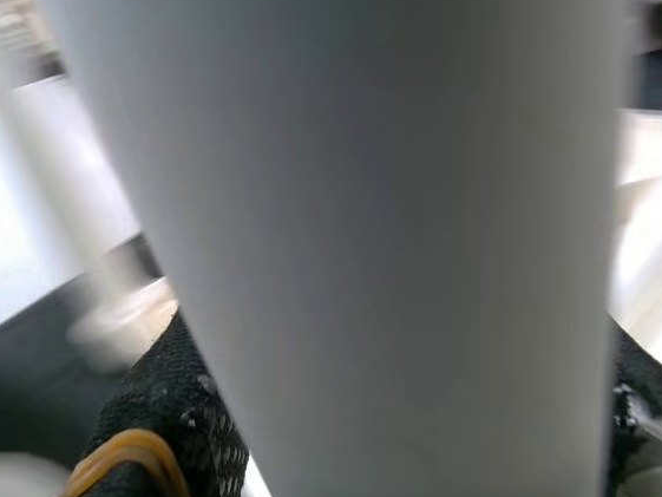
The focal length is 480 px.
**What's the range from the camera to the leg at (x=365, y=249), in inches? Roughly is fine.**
It's about 2 in away.

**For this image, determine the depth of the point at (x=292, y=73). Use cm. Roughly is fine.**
The camera is 5 cm from the point at (x=292, y=73).

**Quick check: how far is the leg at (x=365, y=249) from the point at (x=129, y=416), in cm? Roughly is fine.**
~4 cm

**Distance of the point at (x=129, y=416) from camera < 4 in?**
yes

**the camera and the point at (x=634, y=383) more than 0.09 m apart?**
no

